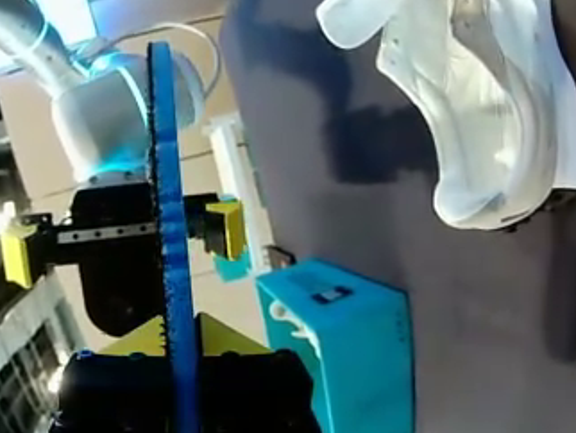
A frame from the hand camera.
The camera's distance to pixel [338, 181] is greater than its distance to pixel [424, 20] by 391 mm.
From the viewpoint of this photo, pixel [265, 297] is 785 mm away.
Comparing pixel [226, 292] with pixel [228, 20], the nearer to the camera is pixel [228, 20].
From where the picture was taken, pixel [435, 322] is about 447 mm away.
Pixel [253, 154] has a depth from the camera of 1080 mm.
